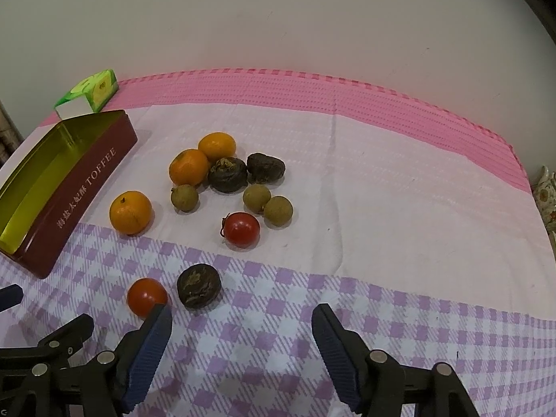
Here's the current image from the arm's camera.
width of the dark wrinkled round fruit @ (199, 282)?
0.032 metres
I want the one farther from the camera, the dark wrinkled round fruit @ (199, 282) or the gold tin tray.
The gold tin tray
